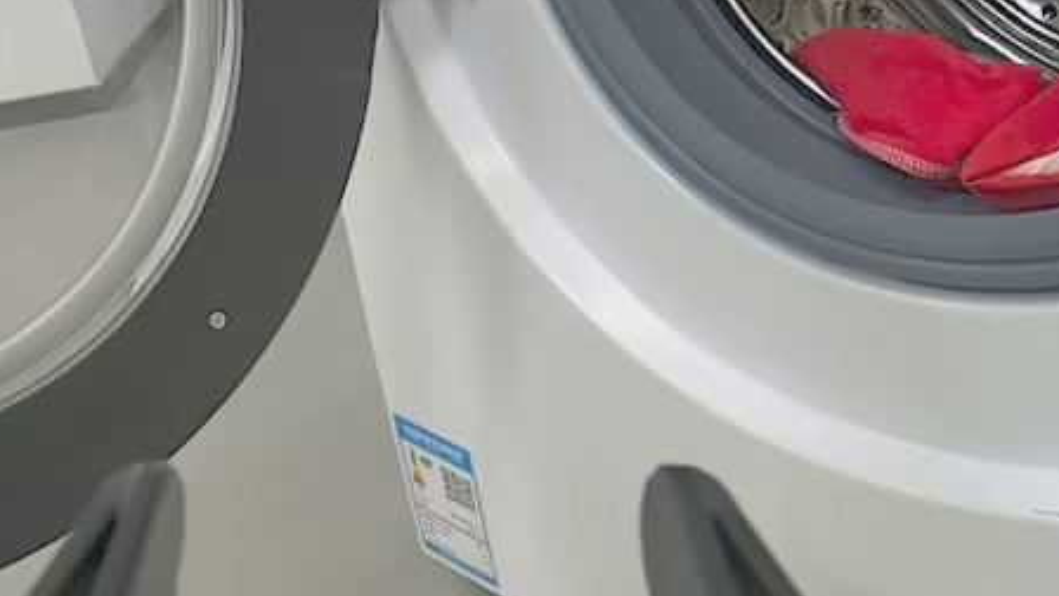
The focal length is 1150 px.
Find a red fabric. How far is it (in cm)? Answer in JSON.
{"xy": [915, 91], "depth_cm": 42.5}
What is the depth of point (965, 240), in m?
0.376
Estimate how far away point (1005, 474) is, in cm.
39.8
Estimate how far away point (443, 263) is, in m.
0.576
